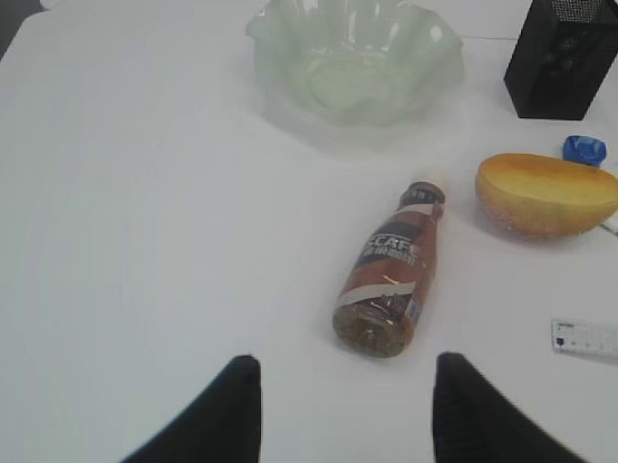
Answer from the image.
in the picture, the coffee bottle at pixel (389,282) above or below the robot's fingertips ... above
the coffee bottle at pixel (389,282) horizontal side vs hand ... right
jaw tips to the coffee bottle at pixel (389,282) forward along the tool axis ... 22.8 centimeters
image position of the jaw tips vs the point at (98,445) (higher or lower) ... higher
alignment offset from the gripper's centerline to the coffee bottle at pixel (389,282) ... right 3.1 centimeters / down 7.7 centimeters
